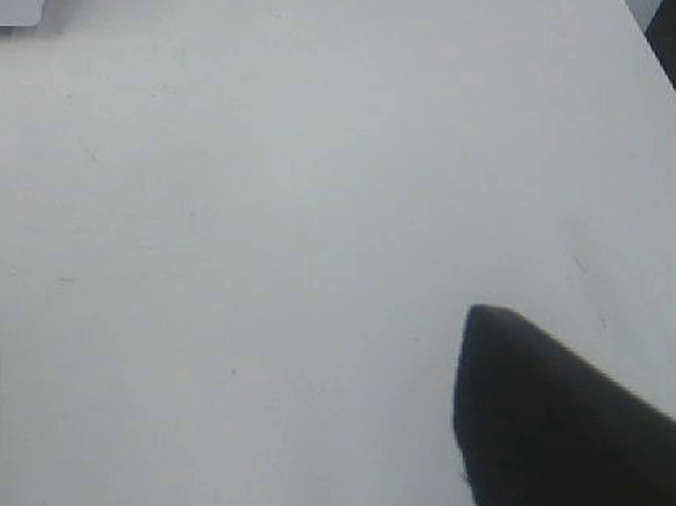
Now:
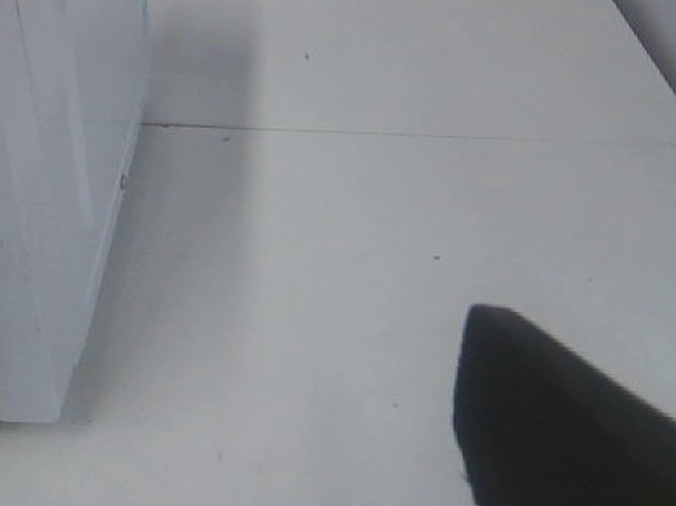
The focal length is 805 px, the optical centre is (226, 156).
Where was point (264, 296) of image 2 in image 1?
out of view
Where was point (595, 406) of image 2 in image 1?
on the gripper
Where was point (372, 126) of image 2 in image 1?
out of view
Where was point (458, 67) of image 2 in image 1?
out of view
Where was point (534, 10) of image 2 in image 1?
out of view
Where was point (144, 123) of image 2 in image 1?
out of view
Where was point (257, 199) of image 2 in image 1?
out of view
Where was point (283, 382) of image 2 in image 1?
[200, 8]
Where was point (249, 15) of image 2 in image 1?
out of view
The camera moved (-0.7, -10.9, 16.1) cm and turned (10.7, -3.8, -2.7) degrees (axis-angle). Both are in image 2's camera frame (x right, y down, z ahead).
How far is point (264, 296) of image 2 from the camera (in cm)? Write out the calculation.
Same point in image 1: out of view, so can't triangulate
Depth ≈ 44.6 cm
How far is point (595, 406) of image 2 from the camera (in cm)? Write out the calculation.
Same point in image 1: it moves with the camera, so can't triangulate
Depth ≈ 8.8 cm
